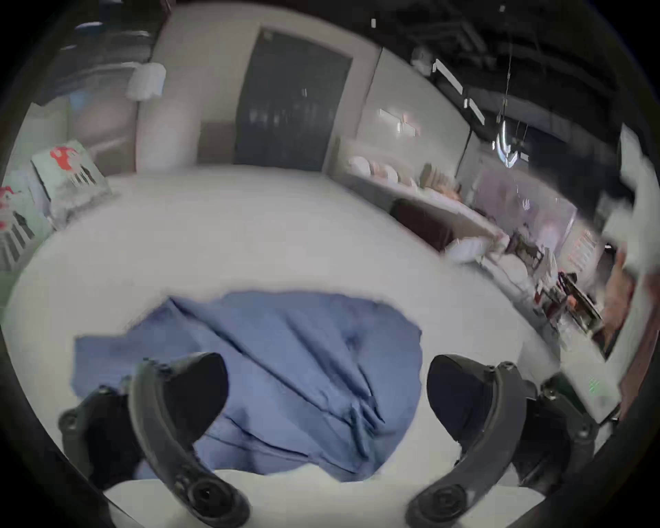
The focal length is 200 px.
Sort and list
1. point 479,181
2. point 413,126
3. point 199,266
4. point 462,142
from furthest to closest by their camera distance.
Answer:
point 479,181 > point 462,142 > point 413,126 > point 199,266

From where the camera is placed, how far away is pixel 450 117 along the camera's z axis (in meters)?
3.101

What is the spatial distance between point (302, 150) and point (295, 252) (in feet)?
9.048

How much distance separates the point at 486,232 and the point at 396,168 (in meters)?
1.905

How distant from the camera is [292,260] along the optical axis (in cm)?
31.9

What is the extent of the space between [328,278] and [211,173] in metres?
0.772

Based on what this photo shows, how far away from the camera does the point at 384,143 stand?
297.4 centimetres

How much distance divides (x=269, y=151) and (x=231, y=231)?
8.465 feet

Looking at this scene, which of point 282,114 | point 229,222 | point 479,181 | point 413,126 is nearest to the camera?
point 229,222

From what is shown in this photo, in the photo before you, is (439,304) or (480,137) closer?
(439,304)

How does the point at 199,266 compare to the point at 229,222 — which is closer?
the point at 199,266

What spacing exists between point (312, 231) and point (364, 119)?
3.156m

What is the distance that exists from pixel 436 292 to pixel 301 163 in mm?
2853

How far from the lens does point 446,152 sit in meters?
3.704

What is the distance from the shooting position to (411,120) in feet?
9.368

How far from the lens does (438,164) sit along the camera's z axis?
381.8 cm

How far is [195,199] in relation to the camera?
423 millimetres

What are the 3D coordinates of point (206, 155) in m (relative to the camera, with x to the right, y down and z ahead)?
(-1.126, -0.985, 1.371)

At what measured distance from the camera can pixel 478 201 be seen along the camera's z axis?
5.206 m

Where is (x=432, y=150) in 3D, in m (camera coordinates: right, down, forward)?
(2.281, -2.532, 3.496)

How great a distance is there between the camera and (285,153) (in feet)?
8.059

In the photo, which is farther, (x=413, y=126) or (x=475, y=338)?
(x=413, y=126)

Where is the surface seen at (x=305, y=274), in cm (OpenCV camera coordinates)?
(-3.8, 1.7, 29.7)
